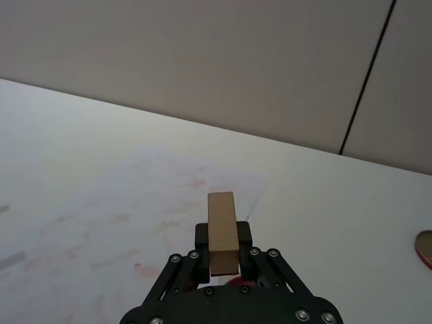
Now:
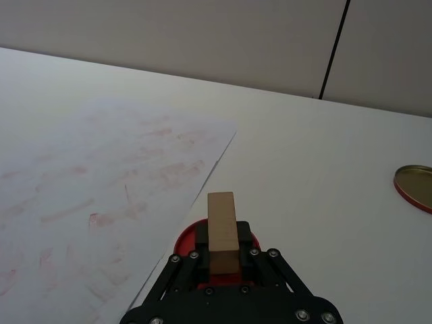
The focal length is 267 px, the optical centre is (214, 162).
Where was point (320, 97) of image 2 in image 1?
[340, 152]
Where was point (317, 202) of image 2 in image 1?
[343, 263]
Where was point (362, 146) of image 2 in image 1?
[384, 206]
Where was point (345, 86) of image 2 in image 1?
[366, 144]
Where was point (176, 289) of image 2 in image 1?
on the gripper
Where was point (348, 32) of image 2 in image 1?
[370, 99]
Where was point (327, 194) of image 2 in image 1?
[353, 256]
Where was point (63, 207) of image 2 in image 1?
[110, 255]
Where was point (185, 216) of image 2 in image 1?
hidden
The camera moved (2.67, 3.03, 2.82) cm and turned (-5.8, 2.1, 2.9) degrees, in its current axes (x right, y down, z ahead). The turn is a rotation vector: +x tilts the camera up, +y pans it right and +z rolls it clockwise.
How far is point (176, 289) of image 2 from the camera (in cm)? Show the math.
In image 1: it moves with the camera, so can't triangulate
Estimated depth: about 12.5 cm
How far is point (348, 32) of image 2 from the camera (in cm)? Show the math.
In image 1: (370, 99)
Lens distortion: small
Without the rotation = (370, 99) rotated by (5.8, -2.1, -2.9) degrees = (358, 64)
Shift in y = 64 - 32 = 32 px
Pixels from centre = 64 - 162 = -98 px
Depth = (focal length * move down - pixels from centre * move ahead) / shift = (267 * 3.03 - (-98) * 2.82) / 32 = (809.01 - (-276.36)) / 32 = 1085.37 / 32 = 33.9 cm
